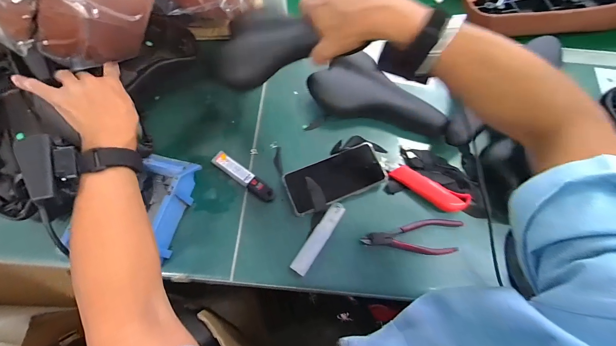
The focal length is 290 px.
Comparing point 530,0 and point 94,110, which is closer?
point 94,110

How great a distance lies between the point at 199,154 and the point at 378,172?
322 mm

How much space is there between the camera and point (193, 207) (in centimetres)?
48.1

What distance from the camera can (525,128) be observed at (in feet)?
0.935

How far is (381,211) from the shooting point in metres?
0.492

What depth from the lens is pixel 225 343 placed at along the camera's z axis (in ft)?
1.487

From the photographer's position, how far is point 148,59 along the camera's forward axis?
487 mm

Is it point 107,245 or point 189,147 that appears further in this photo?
point 189,147

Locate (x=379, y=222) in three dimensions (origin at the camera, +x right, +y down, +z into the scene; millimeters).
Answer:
(121, 83, 488)

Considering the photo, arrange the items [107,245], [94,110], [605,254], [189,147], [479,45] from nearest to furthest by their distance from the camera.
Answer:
[605,254], [107,245], [479,45], [94,110], [189,147]

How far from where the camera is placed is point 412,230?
0.482 meters

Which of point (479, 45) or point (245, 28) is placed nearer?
point (479, 45)

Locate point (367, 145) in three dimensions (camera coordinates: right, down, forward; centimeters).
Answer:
(10.6, -4.9, 50.9)

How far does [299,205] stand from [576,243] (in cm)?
33.9

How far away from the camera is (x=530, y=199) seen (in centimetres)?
23.9

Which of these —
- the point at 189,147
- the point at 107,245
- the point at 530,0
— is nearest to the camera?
the point at 107,245

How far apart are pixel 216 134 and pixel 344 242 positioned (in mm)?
309

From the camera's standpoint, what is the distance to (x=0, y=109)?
1.372 feet

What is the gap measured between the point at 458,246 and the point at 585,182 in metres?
0.261

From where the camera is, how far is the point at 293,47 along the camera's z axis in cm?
38.4

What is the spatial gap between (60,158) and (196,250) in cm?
24.2

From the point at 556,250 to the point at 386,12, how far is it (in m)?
0.253

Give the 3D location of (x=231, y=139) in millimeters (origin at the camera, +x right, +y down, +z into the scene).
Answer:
(-144, -64, 541)
